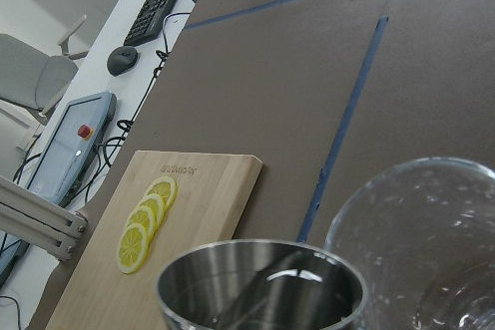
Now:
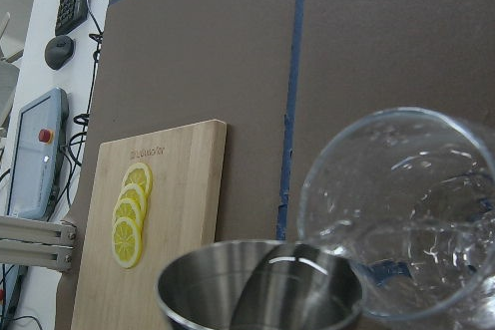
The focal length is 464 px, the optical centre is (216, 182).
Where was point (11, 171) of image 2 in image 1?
[41, 156]
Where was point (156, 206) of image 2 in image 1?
[171, 222]
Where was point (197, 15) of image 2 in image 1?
[263, 58]
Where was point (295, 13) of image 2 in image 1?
[357, 79]
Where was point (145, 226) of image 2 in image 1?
[155, 237]
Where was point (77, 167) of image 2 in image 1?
[105, 168]
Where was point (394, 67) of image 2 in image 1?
[440, 152]
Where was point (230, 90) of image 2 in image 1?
[274, 133]
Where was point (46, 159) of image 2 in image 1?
[78, 153]
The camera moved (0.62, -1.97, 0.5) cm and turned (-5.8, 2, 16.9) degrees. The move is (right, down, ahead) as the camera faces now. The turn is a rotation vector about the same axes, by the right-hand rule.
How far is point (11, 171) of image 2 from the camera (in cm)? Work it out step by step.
Same point in image 1: (41, 156)
Lens distortion: small
Corrected for the turn = (41, 156) rotated by (5.8, -2, -16.9) degrees = (15, 164)
Disparity in y = 164 - 171 = -7 px, too small to triangulate
Depth ≈ 114.9 cm
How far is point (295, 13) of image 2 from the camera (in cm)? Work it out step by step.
Same point in image 1: (357, 79)
Lens distortion: small
Corrected for the turn = (357, 79) rotated by (5.8, -2, -16.9) degrees = (300, -5)
Disparity in y = -5 - 13 = -18 px
Pixels from centre = -5 - 182 = -187 px
Depth = (focal length · move down - pixels from centre · move ahead) / disparity = (464 · (-1.97) - (-187) · 0.5) / (-18) = (-914.08 - (-93.5)) / (-18) = -820.58 / (-18) = 45.6 cm
